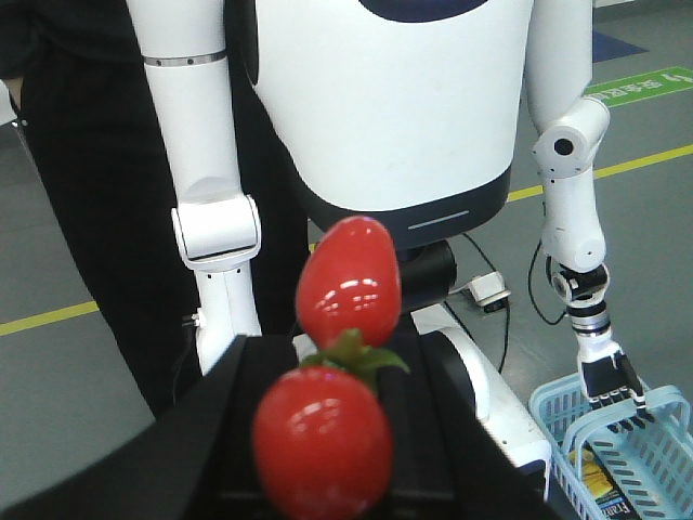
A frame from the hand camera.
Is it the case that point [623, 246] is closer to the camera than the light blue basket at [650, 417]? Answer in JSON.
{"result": false}
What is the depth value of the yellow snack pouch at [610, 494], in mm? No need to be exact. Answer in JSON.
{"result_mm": 990}
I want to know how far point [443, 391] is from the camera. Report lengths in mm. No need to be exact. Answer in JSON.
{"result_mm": 95}
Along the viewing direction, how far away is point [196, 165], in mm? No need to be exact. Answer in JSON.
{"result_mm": 581}
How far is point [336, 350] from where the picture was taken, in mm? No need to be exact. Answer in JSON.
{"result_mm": 98}
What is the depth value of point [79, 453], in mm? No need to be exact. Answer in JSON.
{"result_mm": 1370}
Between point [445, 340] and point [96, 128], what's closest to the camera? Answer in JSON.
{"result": "point [96, 128]"}
